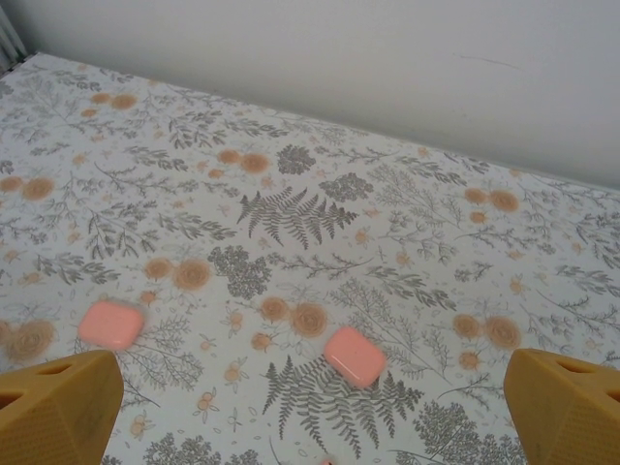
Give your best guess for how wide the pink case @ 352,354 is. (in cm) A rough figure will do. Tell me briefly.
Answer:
Best guess: 6 cm.
